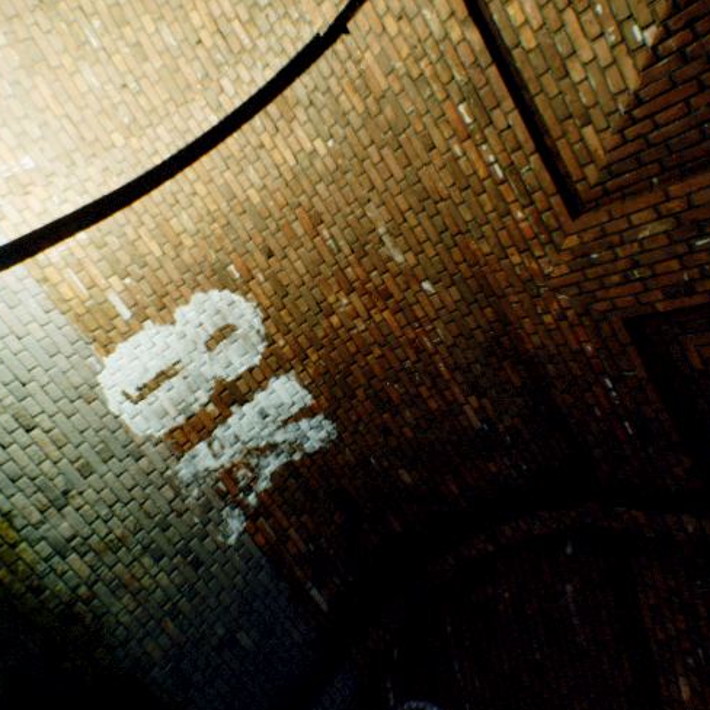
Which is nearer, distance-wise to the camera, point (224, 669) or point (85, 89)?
point (85, 89)

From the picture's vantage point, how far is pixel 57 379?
3.52 m

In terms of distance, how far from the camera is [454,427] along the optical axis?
494 centimetres

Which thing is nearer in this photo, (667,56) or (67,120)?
(667,56)

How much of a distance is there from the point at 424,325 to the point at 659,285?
1.86 meters

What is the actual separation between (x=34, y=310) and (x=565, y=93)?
13.3 feet

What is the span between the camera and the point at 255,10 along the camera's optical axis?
3.65 m

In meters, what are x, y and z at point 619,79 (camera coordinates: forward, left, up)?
(2.68, -1.43, 1.51)

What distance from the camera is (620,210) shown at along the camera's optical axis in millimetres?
3129

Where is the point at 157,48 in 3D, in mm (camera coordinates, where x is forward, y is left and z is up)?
(3778, 1688, 2610)

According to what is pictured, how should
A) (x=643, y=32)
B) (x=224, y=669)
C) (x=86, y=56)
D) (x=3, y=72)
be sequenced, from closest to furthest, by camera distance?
(x=643, y=32)
(x=3, y=72)
(x=86, y=56)
(x=224, y=669)

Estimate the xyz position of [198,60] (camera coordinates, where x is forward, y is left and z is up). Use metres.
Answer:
(3.83, 1.35, 2.52)

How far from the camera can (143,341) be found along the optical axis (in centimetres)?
394

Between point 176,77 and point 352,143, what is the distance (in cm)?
163

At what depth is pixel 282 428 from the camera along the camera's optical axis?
4595 millimetres

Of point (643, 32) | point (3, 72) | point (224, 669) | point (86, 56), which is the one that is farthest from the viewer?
point (224, 669)

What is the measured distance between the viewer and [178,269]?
162 inches

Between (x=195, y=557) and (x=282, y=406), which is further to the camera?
(x=282, y=406)

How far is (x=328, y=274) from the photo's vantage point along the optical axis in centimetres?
444

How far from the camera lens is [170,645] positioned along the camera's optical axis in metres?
3.80

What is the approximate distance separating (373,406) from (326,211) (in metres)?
2.00

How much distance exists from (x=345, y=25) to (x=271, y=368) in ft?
9.61

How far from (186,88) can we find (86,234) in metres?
1.55
